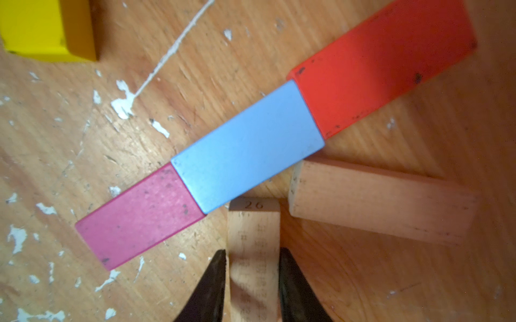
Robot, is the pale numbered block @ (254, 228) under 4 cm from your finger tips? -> Yes
